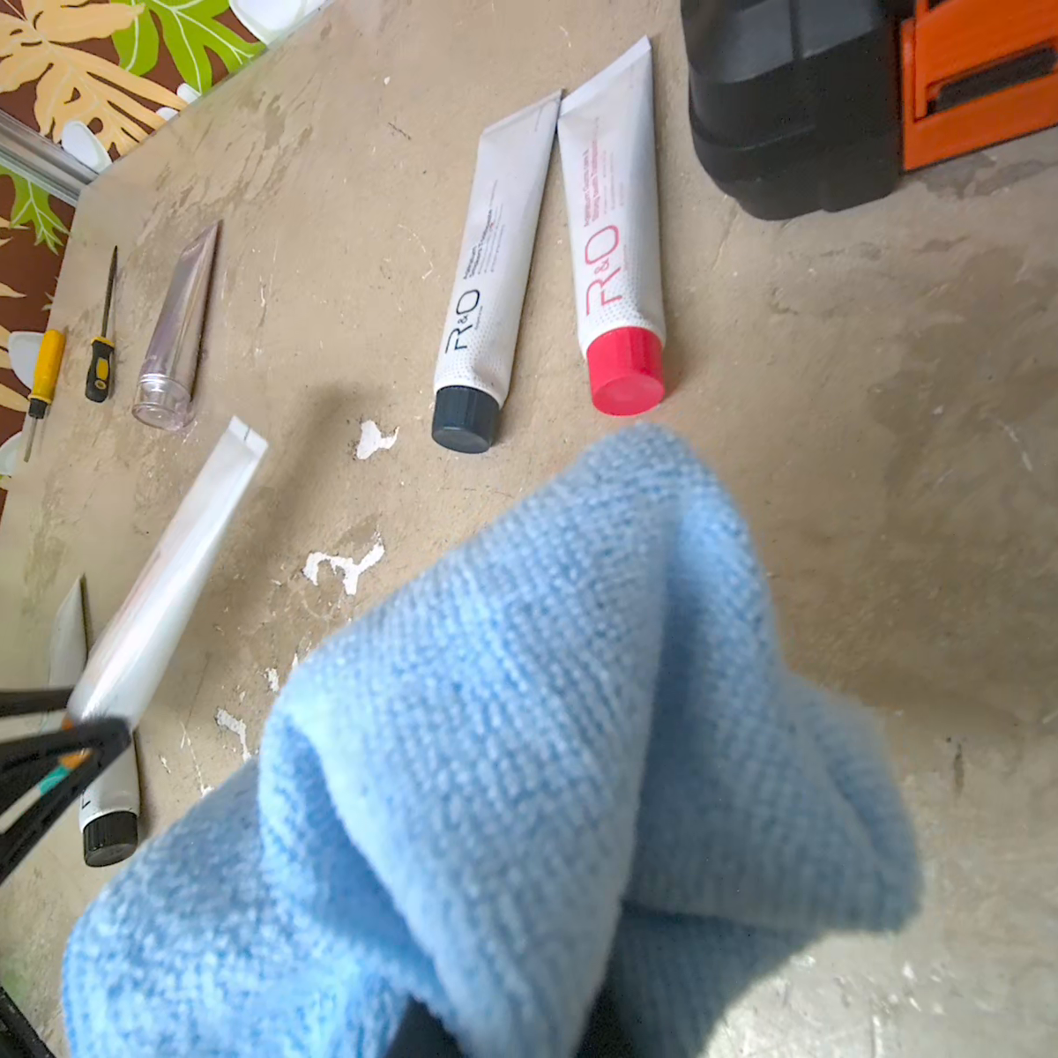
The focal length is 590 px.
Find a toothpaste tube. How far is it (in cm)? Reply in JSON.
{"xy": [608, 178], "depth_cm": 23.9}
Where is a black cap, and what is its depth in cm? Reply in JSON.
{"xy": [467, 413], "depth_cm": 25.1}
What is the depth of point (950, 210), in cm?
18.9
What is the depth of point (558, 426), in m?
0.26
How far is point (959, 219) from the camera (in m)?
0.19
